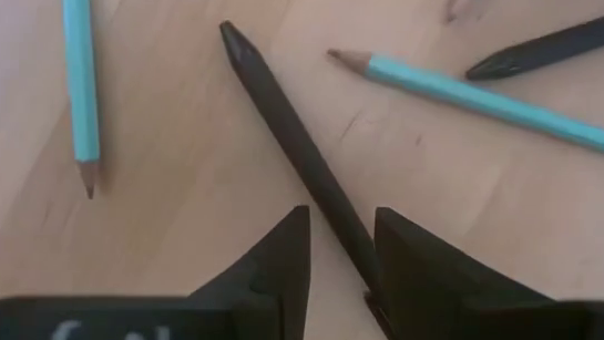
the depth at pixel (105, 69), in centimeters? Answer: 10.8
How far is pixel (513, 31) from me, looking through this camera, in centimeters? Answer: 12.3
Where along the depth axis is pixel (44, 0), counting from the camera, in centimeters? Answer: 10.3
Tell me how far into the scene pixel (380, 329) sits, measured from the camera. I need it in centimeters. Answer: 12.9
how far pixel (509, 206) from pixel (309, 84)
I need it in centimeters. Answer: 8.5
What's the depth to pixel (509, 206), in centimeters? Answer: 13.0
